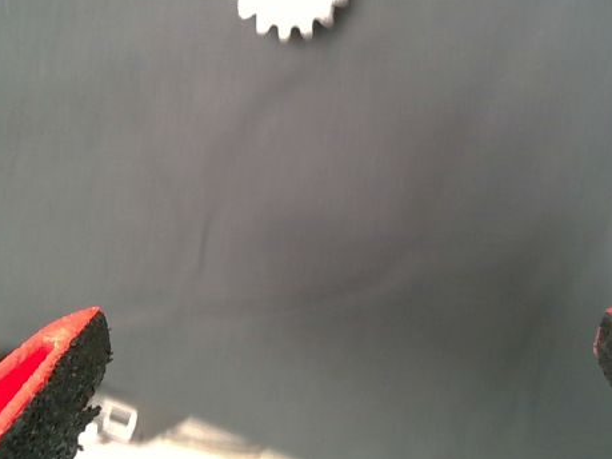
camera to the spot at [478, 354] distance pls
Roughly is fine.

23 centimeters or so.

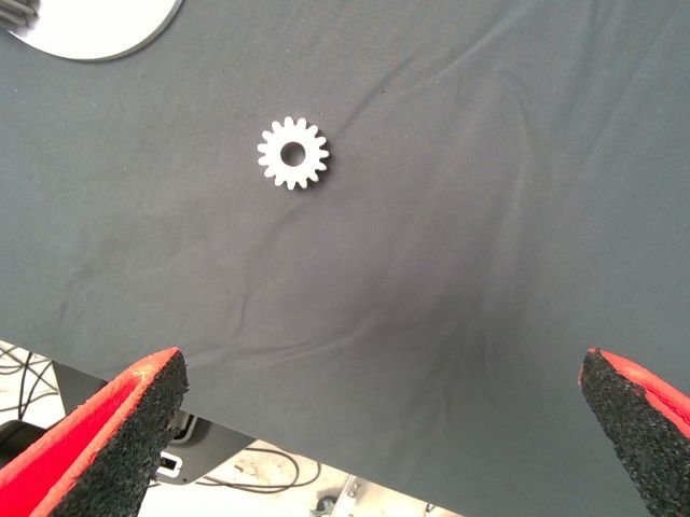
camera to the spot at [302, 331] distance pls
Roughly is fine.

30 centimeters or so.

